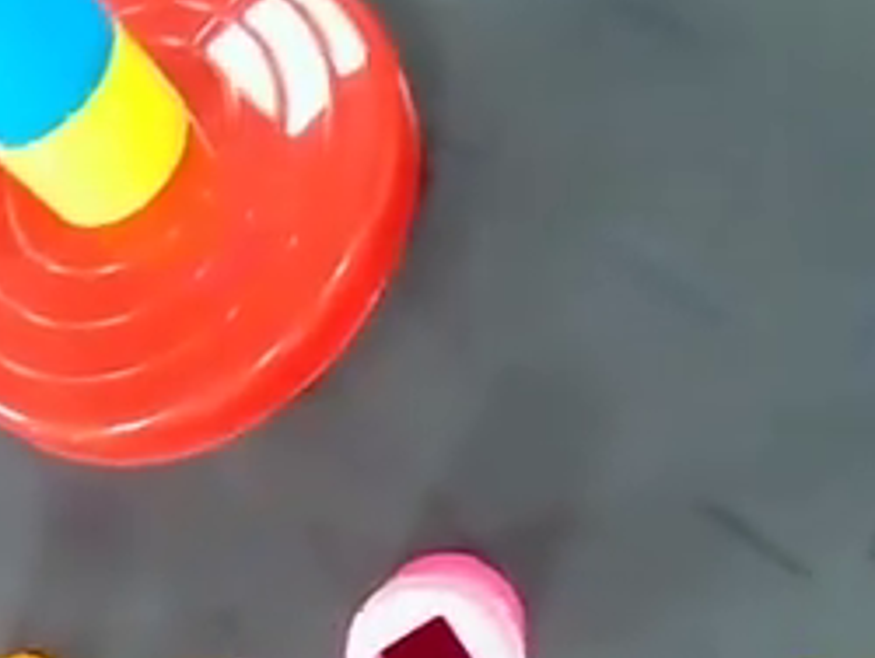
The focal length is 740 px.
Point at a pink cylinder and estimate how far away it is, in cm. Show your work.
Position in the image: (435, 638)
Edges: (348, 652), (526, 652)
Size in the image = 526 − 348 = 178 px
True size ≈ 3.4 cm
Distance from the camera = focal length × true size ÷ size in the image = 740 × 3.4 ÷ 178 = 14.1 cm
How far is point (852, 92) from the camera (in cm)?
21.8
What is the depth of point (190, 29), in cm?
18.1
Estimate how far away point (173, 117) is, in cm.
16.8
